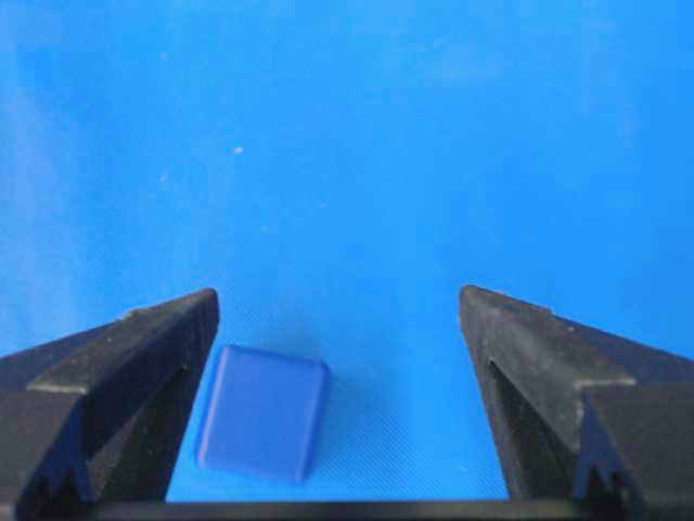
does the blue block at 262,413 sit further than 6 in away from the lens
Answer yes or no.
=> Yes
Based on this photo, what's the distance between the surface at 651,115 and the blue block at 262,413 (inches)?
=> 7.6 in
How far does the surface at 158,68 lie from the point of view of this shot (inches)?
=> 11.6 in
